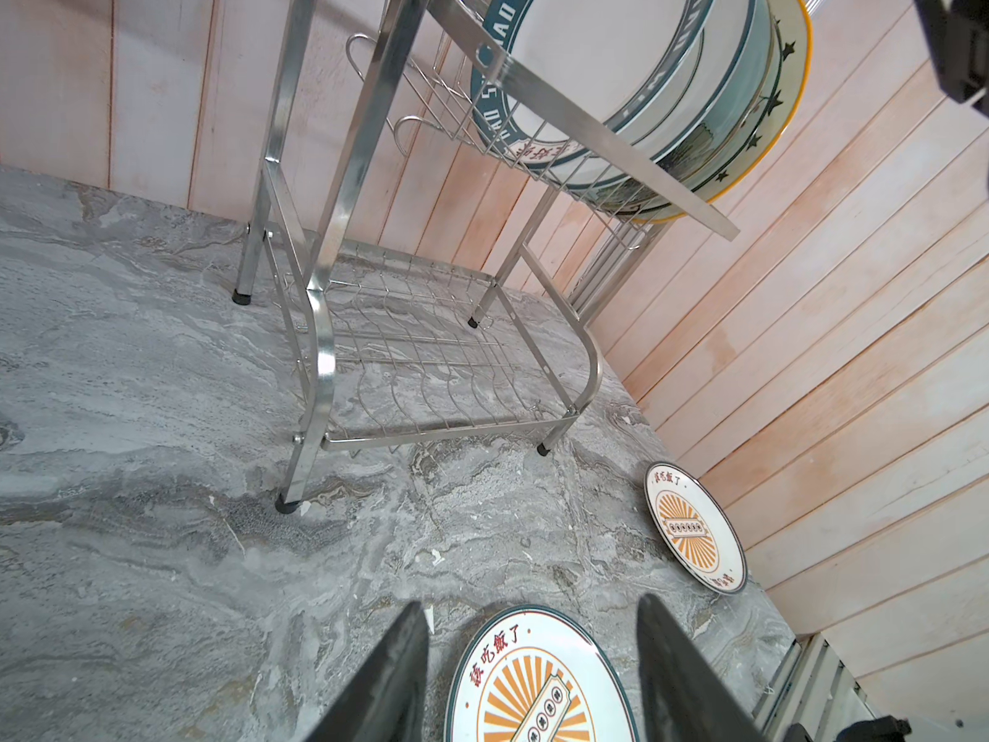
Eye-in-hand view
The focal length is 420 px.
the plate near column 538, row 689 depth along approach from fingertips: 5.4 inches
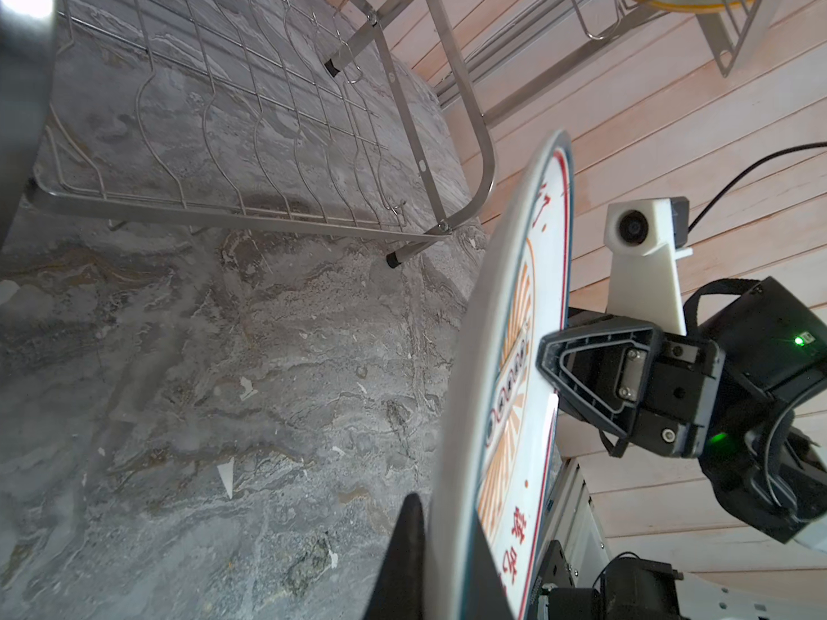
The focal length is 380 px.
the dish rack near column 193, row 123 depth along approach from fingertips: 9.1 inches
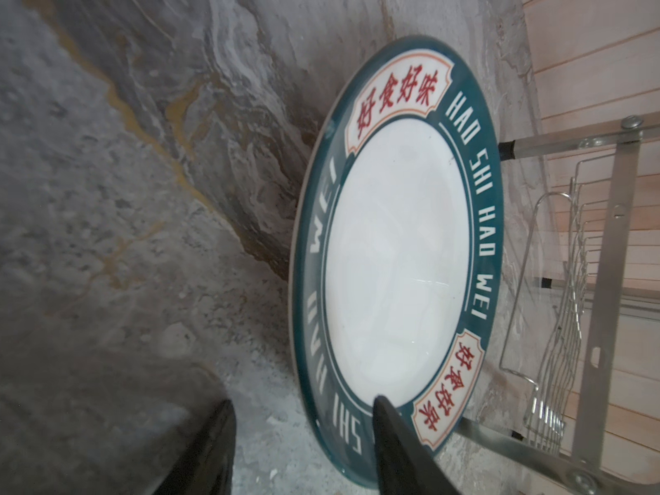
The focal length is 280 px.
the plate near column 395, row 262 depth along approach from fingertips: 2.6 inches
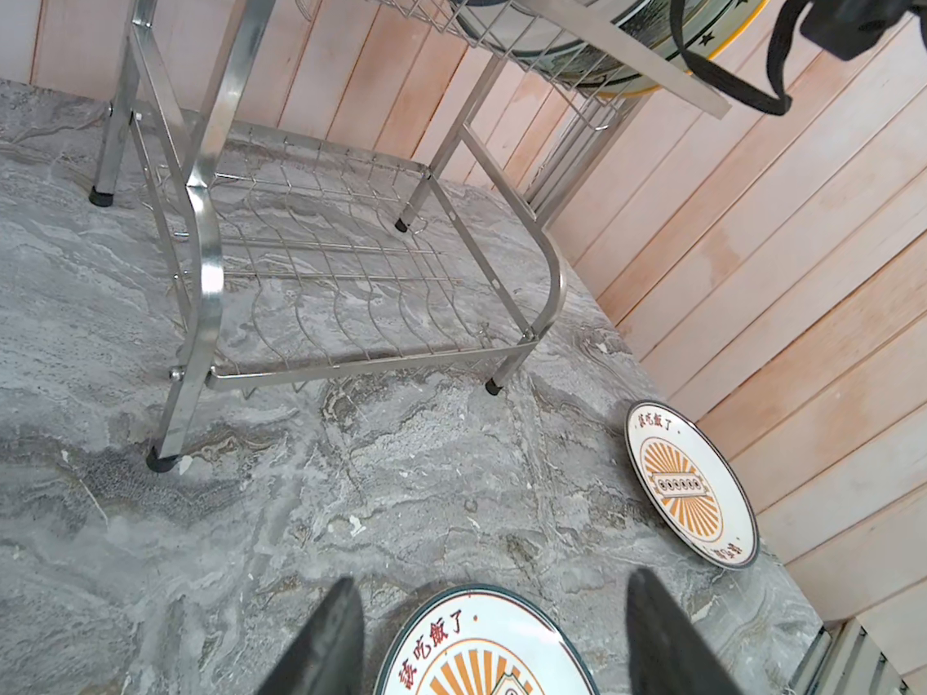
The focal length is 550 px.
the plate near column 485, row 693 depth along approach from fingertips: 5.6 inches
